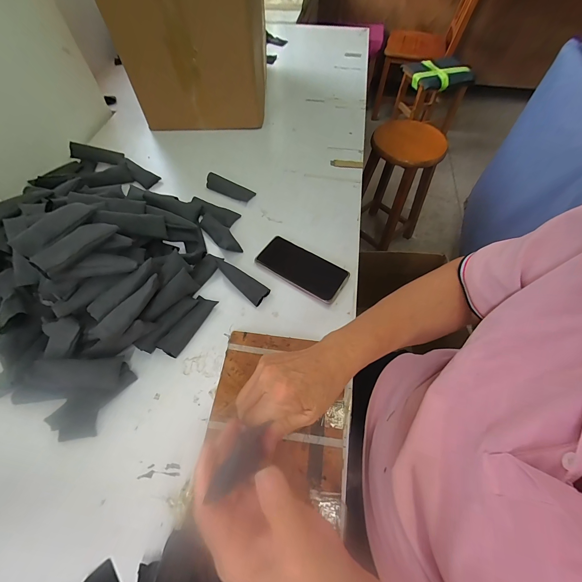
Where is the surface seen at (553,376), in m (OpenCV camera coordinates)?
(0.197, 0.064, 0.212)

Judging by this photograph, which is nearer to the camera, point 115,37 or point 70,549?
point 70,549

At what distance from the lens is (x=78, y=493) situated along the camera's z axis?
13.84 inches

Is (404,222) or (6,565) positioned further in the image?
(404,222)

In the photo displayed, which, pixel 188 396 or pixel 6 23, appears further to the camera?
pixel 6 23

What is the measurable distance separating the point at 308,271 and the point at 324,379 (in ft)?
0.917

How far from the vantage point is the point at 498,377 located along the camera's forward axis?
24.6 cm

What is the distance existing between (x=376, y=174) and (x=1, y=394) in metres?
1.399

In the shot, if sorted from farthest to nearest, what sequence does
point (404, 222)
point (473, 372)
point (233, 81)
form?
point (404, 222)
point (233, 81)
point (473, 372)

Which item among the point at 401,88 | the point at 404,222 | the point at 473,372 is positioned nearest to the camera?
the point at 473,372

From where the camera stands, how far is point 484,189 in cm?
150.6

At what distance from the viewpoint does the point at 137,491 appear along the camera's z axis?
35.1 centimetres

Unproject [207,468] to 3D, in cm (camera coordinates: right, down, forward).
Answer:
(-5.8, 12.2, 19.5)

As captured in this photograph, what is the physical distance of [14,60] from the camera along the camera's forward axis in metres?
0.588

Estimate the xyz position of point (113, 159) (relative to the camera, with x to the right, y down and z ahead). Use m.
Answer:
(-0.422, -0.313, 0.673)

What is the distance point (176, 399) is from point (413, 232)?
1519 millimetres

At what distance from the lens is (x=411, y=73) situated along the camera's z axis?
60.01 inches

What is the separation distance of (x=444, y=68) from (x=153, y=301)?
6.170 ft

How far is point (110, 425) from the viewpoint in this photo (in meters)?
0.387

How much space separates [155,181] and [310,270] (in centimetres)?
42.6

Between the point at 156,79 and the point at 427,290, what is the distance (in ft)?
2.462

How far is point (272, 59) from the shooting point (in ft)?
3.149

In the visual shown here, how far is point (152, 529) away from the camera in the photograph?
0.332 m
